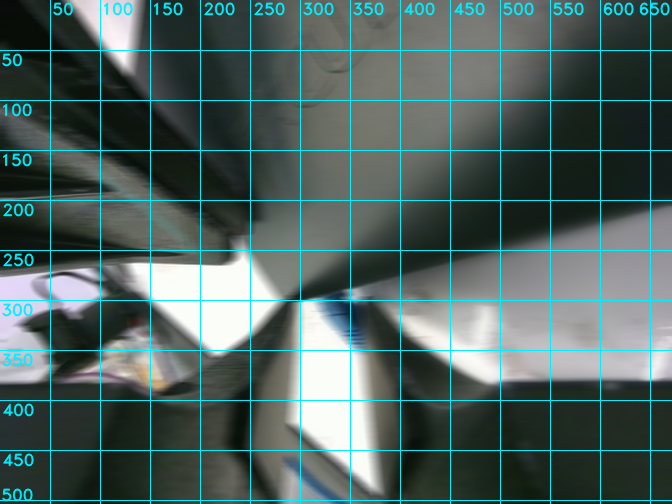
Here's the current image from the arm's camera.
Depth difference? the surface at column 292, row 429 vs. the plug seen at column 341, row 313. ~21.2cm
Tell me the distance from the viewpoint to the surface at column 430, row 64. ~6.4cm
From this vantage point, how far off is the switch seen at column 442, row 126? ~6.9cm
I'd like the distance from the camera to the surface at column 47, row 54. ~10.7cm
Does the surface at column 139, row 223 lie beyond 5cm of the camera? yes
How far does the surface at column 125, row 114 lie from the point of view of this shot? ~11.0cm
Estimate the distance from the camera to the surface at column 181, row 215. ~11.2cm
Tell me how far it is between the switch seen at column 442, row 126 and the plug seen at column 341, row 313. ~9.4cm
